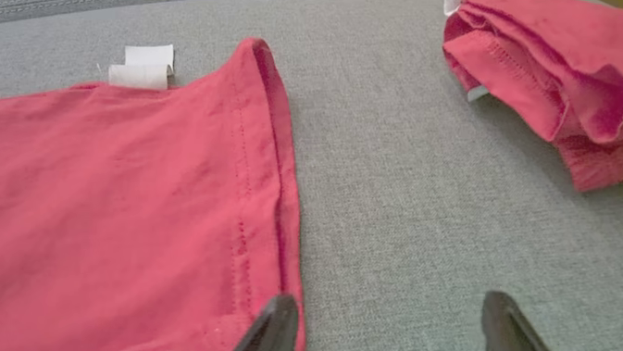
hey which is further back, point 157,200 or point 2,78
Point 2,78 sits farther back.
Out of point 405,125 and point 367,68, which is closer in?
Going with point 405,125.
Which lies at a shorter distance from the camera: point 332,339 or point 440,107?
Closer: point 332,339
